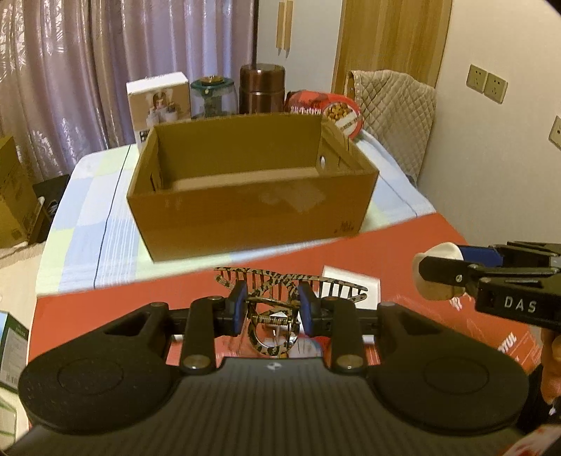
Depth-wise, of the red tabletop @ 105,309 and the white carton @ 160,102, the nearer is the red tabletop.
From the camera's viewpoint, the closer of the open cardboard box @ 252,207 and the pale checked cloth @ 88,218 is the open cardboard box.
For the copper-coloured canister @ 263,88 versus the spot at pixel 428,57, closer to the camera is the copper-coloured canister @ 263,88.
Between the spot at pixel 166,66 and the white plug adapter @ 444,253, the more distant from the lens is the spot at pixel 166,66.
Relative to the camera, the spot at pixel 99,227 sits at a depth of 40.3 cm.
From the lens, the spot at pixel 320,142 is about 51.4 cm away.
Depth-wise, of the spot at pixel 307,47 and the spot at pixel 258,40, the nearer is the spot at pixel 307,47.
Measured from the camera, the spot at pixel 210,146 is 47.4 cm away.
